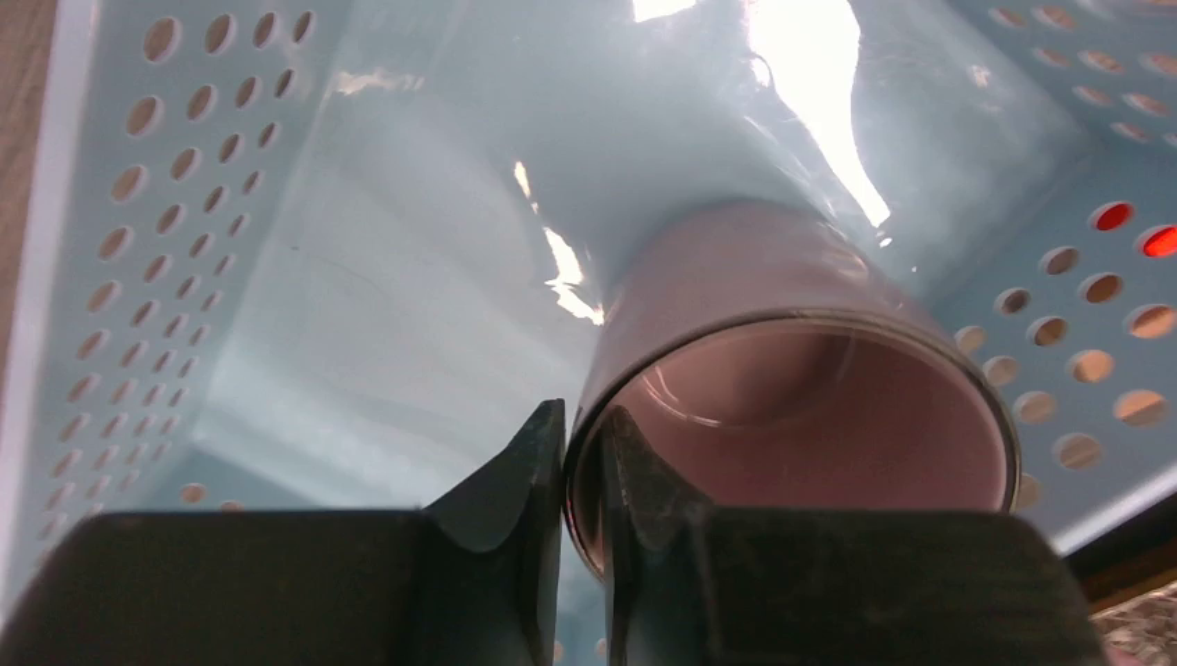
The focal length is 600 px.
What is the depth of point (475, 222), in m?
0.186
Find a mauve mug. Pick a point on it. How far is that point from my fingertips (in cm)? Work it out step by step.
Where the fingertips would meet: at (575, 408), depth ≈ 14.9 cm
Mauve mug: at (798, 389), depth ≈ 17.7 cm
Ahead = object depth − fingertip depth = 17.7 − 14.9 = 2.8 cm
Right of the fingertips ≈ 6.5 cm
Down from the fingertips ≈ -0.2 cm
Total distance = √(ahead² + right² + down²) = √(2.8² + 6.5² + (-0.2)²) = 7.1 cm
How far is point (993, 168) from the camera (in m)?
0.169
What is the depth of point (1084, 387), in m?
0.163
